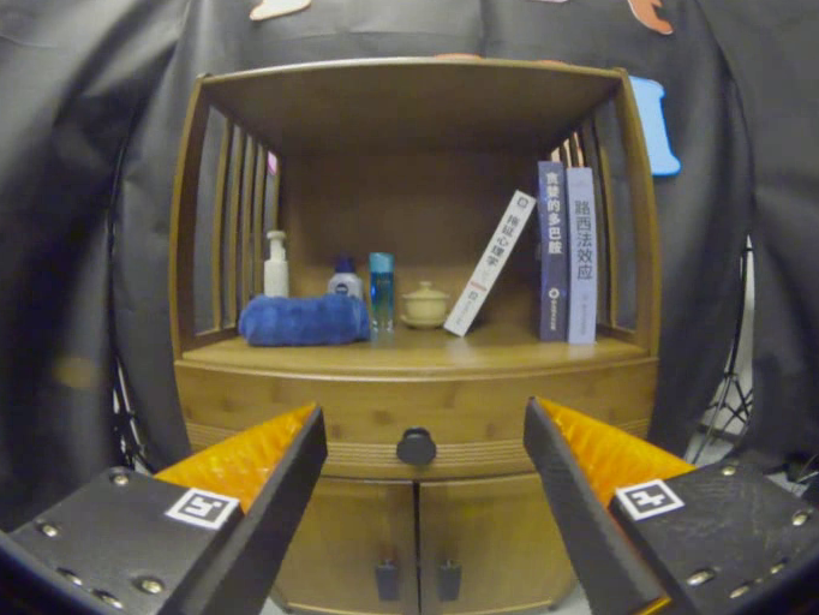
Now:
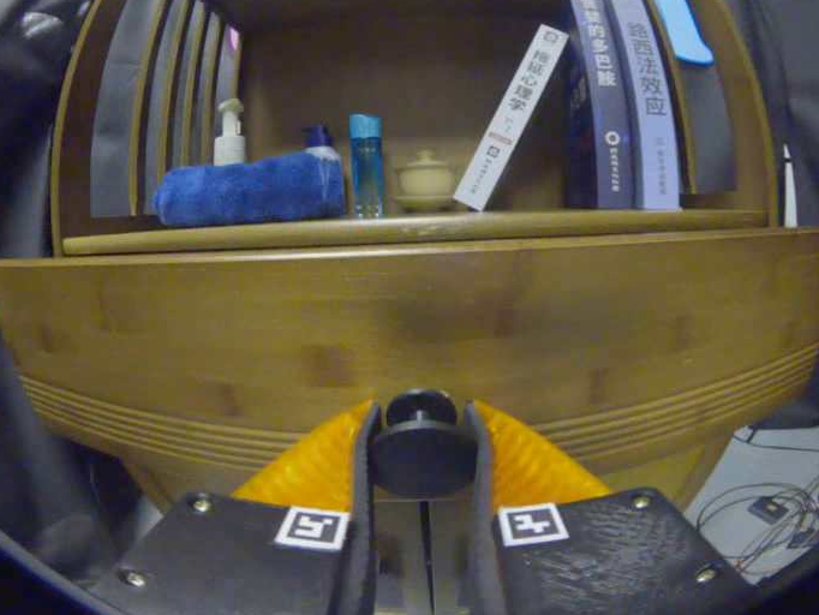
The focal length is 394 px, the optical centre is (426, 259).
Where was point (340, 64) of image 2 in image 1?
[361, 195]
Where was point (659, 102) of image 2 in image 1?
[589, 269]
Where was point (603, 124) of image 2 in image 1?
[548, 282]
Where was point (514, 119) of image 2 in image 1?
[489, 272]
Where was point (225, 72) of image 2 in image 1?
[269, 194]
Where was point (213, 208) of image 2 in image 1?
[284, 336]
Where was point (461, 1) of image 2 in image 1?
[460, 144]
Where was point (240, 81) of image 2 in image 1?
[280, 199]
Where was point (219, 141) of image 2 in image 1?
[269, 263]
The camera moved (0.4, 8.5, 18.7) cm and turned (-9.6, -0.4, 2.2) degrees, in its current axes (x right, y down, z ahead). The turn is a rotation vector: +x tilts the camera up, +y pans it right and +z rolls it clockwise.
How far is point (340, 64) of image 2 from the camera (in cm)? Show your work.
Match in image 1: (361, 195)
Lens distortion: too large to triangulate
Depth ≈ 52.4 cm
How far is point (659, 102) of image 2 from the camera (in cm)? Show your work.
Match in image 1: (589, 269)
Lens distortion: too large to triangulate
Depth ≈ 27.5 cm
